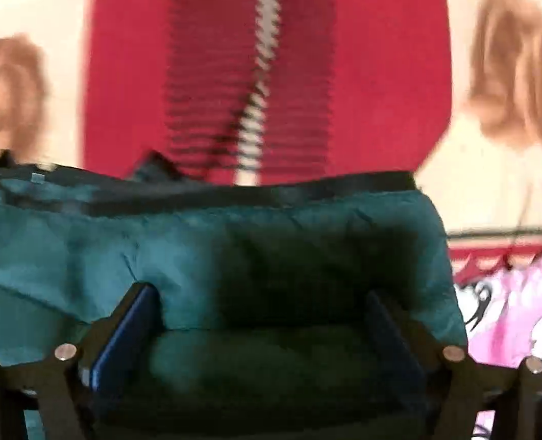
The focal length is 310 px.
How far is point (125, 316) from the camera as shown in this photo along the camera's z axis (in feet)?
0.28

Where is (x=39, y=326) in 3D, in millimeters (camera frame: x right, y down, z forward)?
(-91, 44, 93)

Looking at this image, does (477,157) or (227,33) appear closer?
(227,33)

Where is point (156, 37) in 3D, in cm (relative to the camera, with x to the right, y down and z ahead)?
(-7.2, -11.6, 16.5)

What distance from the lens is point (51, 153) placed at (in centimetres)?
18.8

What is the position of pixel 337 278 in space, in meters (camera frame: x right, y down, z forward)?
(0.024, 0.021, 0.109)

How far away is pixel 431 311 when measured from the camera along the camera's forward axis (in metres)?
0.10

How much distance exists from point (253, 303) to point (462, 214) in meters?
0.17

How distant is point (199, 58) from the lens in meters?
0.17

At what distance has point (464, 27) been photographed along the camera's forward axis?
156 mm

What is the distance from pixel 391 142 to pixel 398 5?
94 mm

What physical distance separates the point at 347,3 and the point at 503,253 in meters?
0.22

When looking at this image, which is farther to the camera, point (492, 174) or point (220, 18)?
point (492, 174)

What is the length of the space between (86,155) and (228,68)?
0.12 metres

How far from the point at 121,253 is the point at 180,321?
3.5 centimetres

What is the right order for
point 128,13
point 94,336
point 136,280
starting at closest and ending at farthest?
point 94,336, point 136,280, point 128,13

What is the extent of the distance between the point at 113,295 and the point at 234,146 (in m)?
0.12

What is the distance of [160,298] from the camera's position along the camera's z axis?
109 mm

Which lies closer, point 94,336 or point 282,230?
point 94,336

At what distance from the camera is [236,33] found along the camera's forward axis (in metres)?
0.17

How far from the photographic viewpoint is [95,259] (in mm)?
112

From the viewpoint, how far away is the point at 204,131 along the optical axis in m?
0.18

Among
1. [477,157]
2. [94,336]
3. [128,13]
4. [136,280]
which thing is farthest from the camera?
[477,157]
